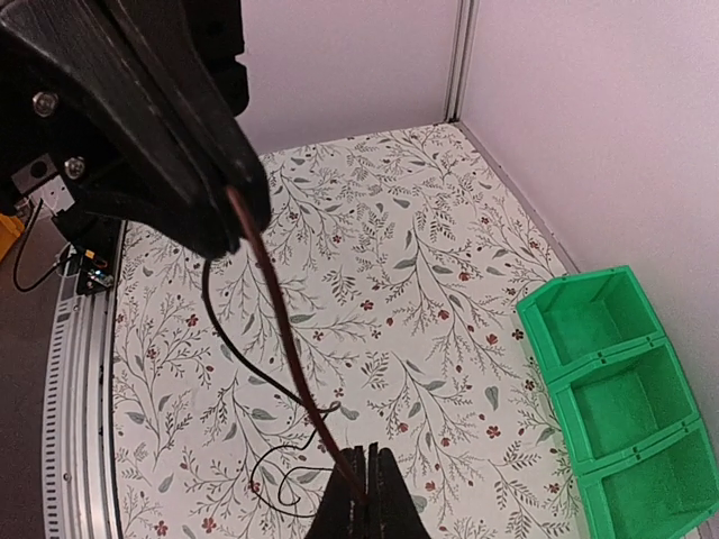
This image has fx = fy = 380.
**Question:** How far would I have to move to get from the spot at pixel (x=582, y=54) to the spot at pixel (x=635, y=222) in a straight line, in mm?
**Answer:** ~252 mm

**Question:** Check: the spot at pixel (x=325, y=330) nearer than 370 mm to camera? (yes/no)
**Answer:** no

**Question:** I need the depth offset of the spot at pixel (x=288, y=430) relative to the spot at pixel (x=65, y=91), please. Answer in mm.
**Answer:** ~366 mm

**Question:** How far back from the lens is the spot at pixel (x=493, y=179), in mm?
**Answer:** ~686 mm

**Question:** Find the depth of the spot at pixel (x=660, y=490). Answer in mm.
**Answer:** ~334 mm

